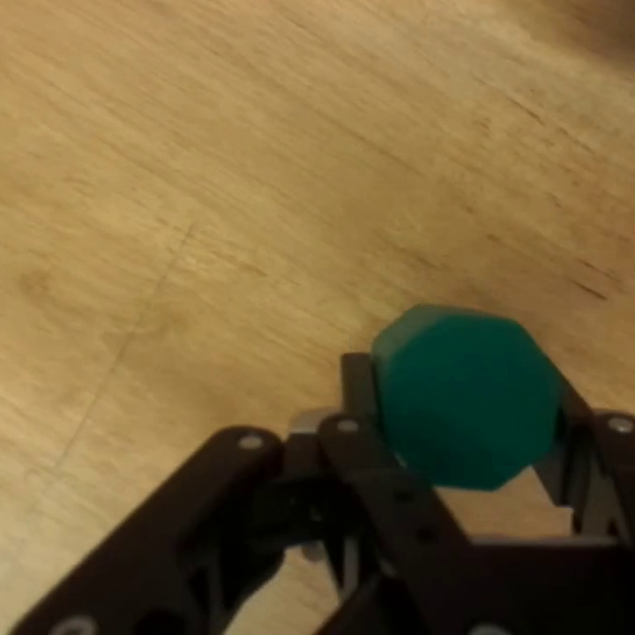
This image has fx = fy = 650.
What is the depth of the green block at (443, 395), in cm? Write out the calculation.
Physical span ≈ 3.9 cm
Edges: (378, 388), (558, 409)
Apparent span = √((558 − 378)² + (409 − 388)²) = 181 px
Distance = focal length × physical span / apparent span = 650 × 3.9 / 181 = 14.0 cm
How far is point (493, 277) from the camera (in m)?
0.186
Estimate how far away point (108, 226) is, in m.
0.186
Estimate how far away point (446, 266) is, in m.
0.186
